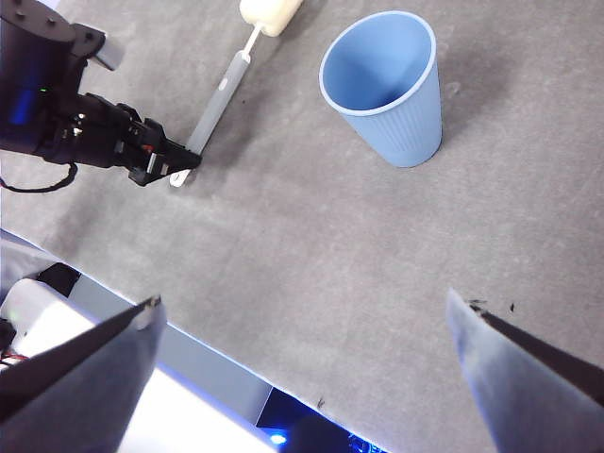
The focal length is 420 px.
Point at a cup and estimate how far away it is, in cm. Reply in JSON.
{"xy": [378, 75], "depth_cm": 35.3}
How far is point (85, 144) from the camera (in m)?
0.37
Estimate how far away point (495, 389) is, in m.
0.09
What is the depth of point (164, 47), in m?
0.59
